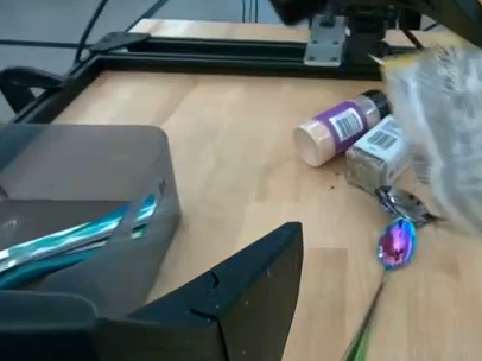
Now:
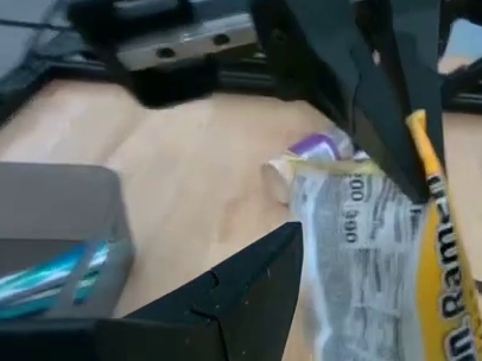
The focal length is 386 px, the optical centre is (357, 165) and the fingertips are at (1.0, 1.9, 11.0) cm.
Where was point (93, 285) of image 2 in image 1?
[140, 237]
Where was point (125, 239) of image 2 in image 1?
[172, 196]
